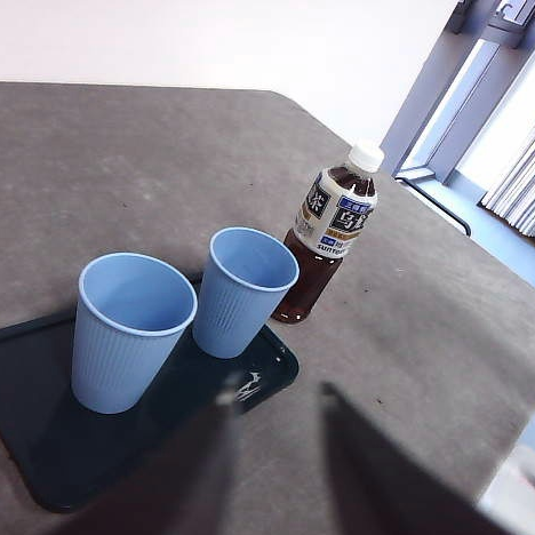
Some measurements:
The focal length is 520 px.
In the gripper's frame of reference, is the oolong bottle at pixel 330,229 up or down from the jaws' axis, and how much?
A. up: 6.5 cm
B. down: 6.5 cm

B

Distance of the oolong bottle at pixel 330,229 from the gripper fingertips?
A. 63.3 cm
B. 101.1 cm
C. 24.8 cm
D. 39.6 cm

D

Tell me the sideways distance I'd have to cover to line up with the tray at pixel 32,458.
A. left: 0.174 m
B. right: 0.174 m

A

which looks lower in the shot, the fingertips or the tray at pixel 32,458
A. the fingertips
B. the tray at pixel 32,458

B

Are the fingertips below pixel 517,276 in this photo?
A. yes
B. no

A

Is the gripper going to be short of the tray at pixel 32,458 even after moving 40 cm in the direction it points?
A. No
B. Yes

A

